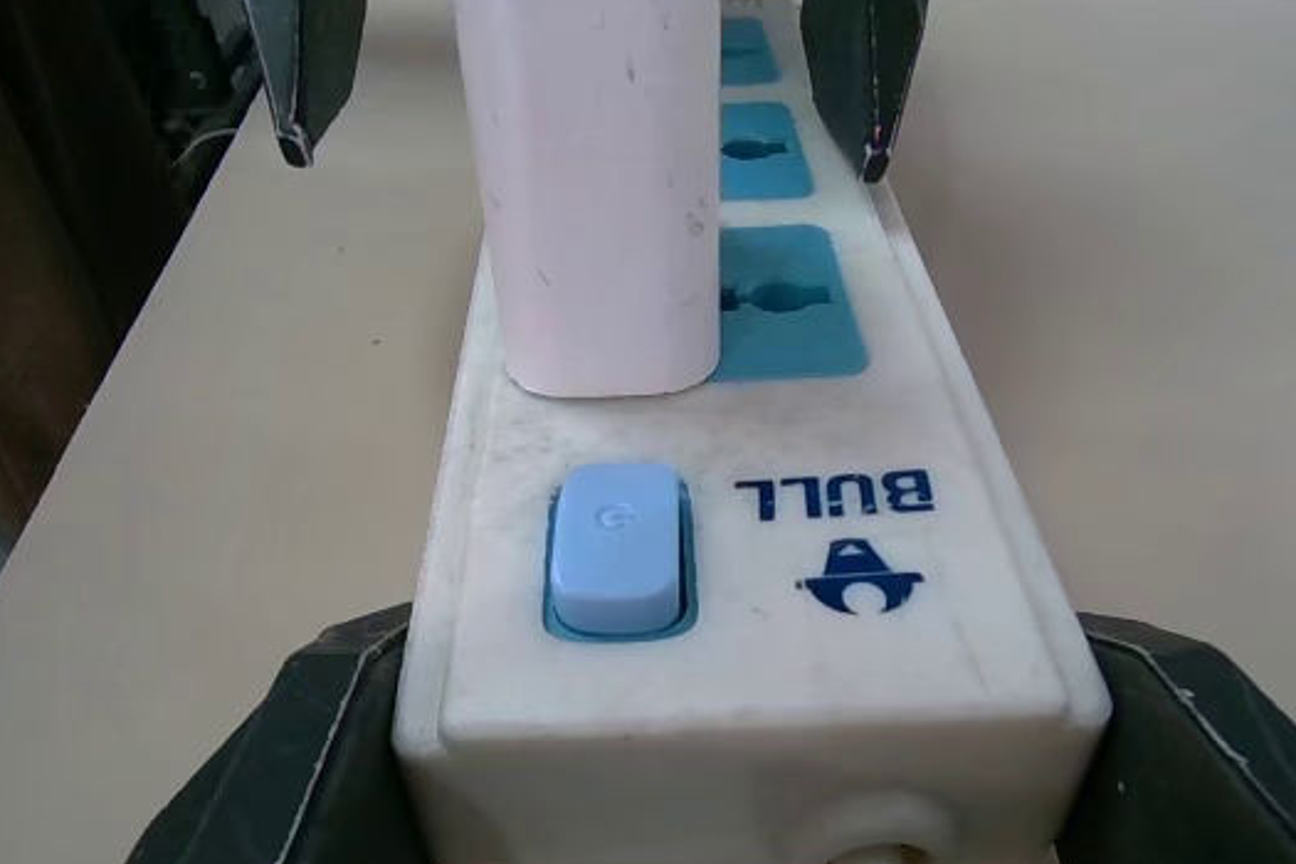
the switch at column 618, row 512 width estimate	11mm.
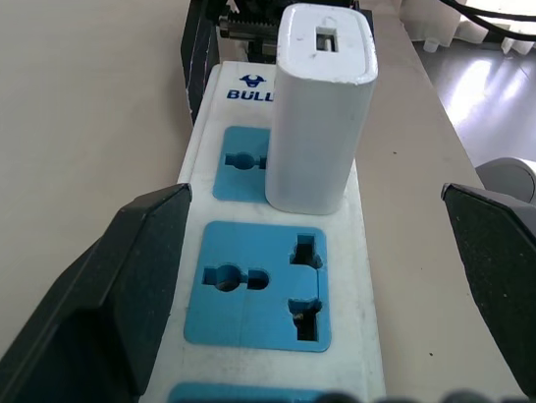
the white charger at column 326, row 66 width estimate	22mm.
